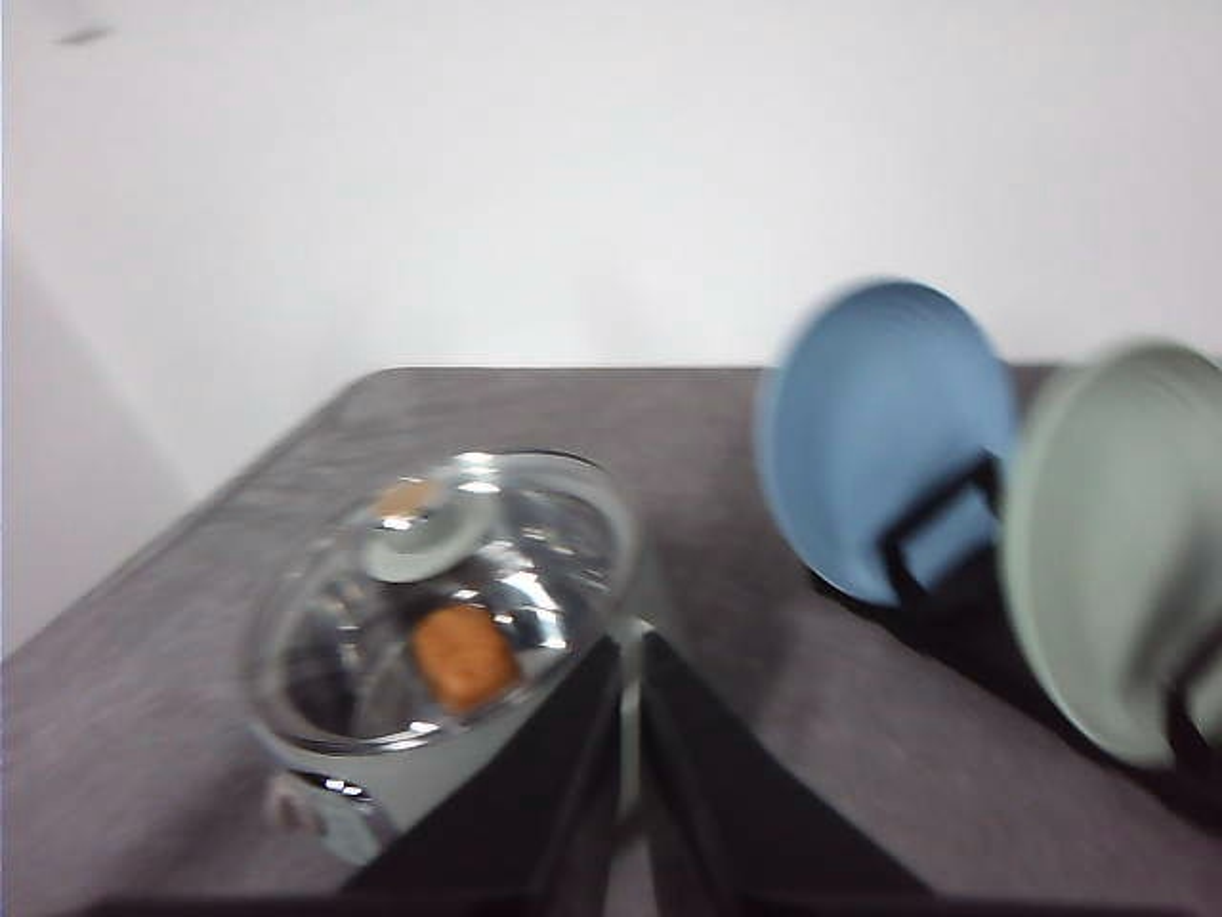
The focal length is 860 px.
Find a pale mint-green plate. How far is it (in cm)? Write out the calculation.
Pixel: (1114, 497)
Edges: (1111, 352), (1111, 753)
Apparent span = 753 − 352 = 401 px
Real span ≈ 18.7 cm
Depth = focal length × real span ÷ apparent span = 860 × 18.7 ÷ 401 = 40.1 cm
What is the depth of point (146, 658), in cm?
75.6
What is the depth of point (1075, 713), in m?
0.40
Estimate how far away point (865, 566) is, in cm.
54.3
